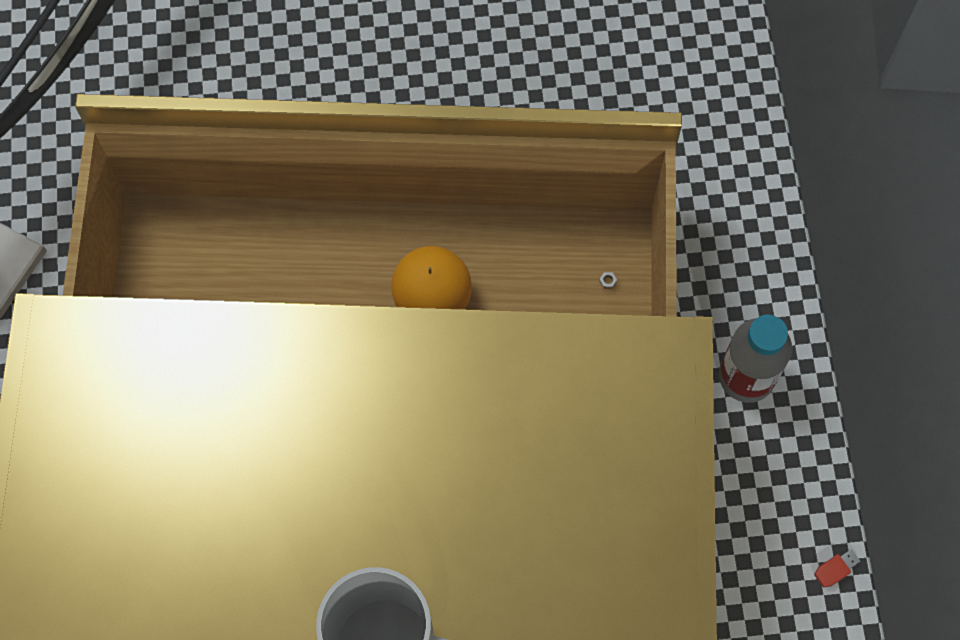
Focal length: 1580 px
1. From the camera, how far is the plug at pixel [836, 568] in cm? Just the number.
128
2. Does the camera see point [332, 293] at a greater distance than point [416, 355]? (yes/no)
yes
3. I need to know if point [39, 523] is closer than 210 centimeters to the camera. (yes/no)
yes
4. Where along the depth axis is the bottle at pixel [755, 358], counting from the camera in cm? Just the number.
126
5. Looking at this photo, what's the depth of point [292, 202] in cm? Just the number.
139
